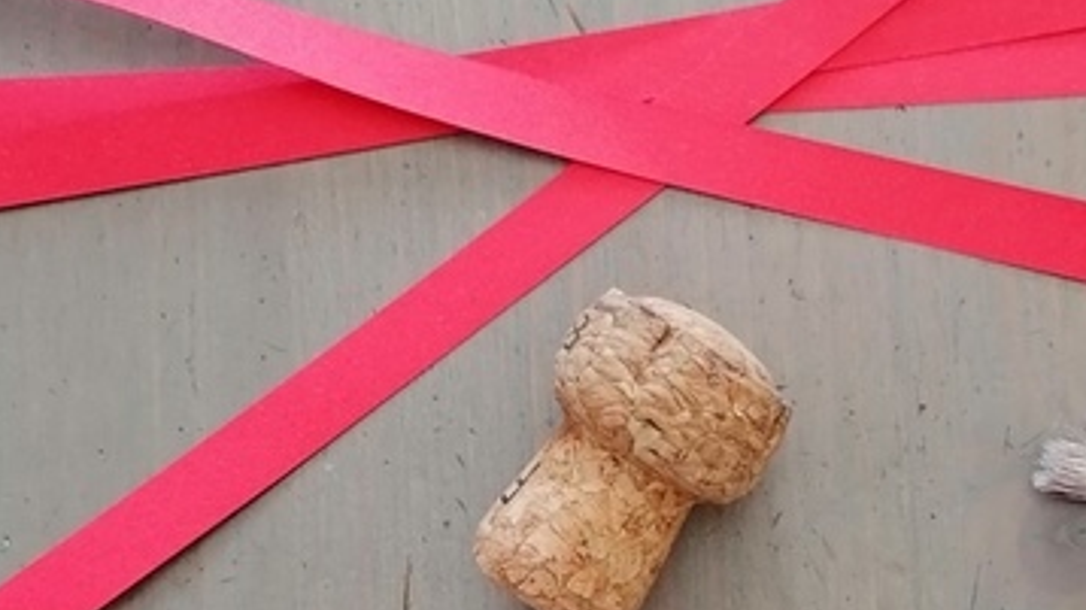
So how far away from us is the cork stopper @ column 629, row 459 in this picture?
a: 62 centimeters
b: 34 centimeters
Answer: b
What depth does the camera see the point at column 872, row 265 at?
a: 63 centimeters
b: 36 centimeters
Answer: b
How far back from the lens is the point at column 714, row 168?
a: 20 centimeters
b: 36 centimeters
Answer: b
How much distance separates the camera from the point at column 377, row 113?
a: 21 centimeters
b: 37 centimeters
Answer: b
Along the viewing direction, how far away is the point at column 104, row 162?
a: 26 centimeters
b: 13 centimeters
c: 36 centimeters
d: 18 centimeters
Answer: c
